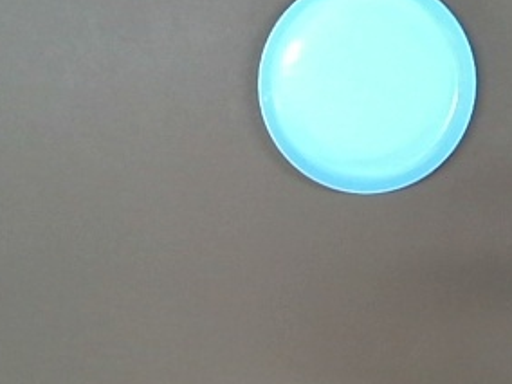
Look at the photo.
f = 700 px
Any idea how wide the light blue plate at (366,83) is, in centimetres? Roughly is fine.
19 cm
